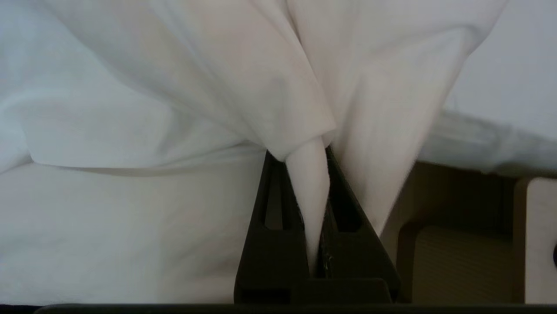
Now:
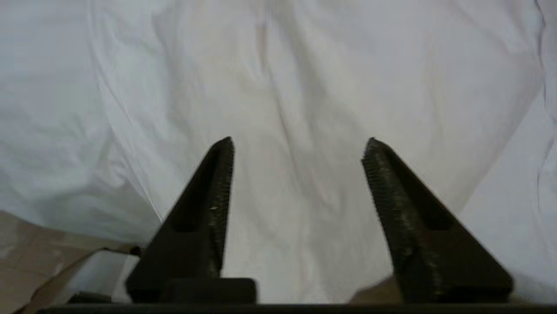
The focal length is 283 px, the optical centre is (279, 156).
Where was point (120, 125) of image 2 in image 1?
out of view
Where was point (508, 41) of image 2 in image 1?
out of view
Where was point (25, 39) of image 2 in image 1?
out of view
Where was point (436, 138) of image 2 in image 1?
out of view
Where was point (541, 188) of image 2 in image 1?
out of view
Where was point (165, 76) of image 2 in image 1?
out of view
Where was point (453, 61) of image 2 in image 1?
out of view
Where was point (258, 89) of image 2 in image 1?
out of view
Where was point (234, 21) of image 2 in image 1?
out of view
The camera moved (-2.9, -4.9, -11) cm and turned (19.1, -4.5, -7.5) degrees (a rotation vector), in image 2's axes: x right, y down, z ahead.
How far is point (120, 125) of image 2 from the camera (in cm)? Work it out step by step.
In image 1: out of view, so can't triangulate
Depth by eye ≈ 41.9 cm
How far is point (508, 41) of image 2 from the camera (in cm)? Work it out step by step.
In image 1: out of view, so can't triangulate
Depth by eye ≈ 43.0 cm
